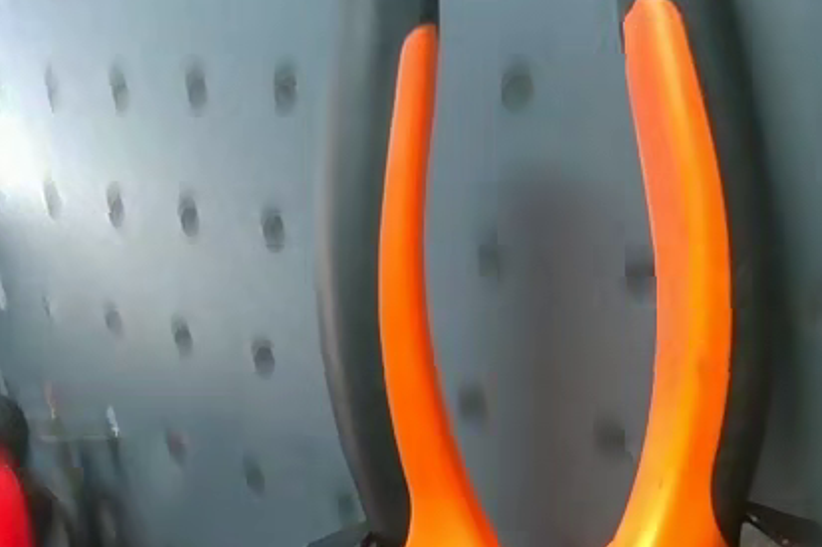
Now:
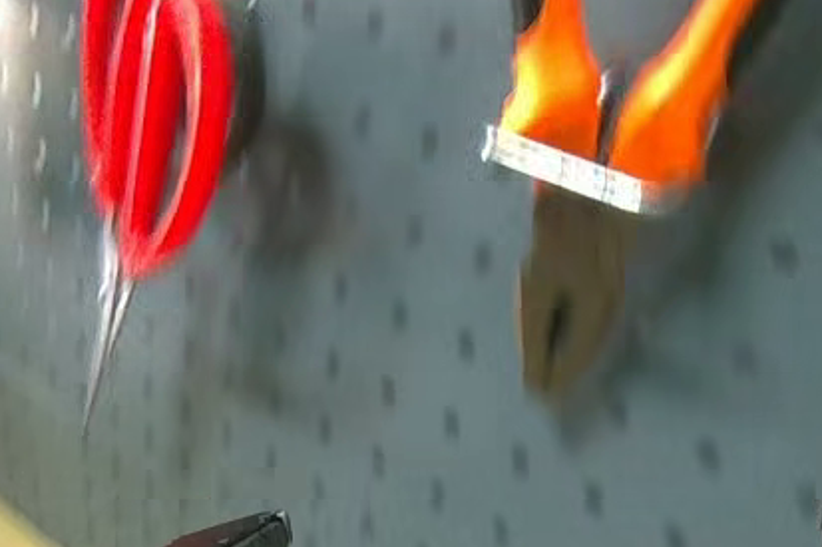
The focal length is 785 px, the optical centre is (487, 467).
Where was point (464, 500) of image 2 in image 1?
out of view
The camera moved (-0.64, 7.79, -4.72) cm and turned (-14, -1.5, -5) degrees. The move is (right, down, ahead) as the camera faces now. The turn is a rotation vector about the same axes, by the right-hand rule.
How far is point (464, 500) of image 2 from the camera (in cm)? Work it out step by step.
Same point in image 1: out of view, so can't triangulate
Depth ≈ 23.3 cm
